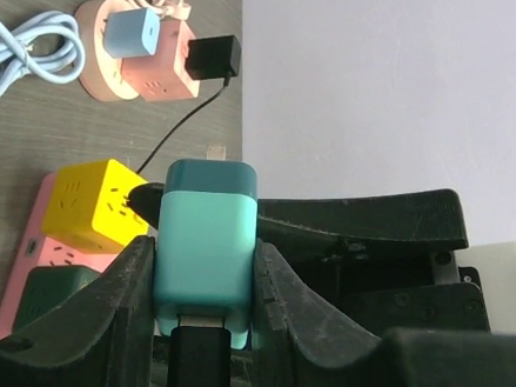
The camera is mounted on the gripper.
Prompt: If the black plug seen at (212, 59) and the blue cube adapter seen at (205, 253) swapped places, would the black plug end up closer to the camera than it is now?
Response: Yes.

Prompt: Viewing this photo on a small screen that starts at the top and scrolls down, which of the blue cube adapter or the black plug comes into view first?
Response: The black plug.

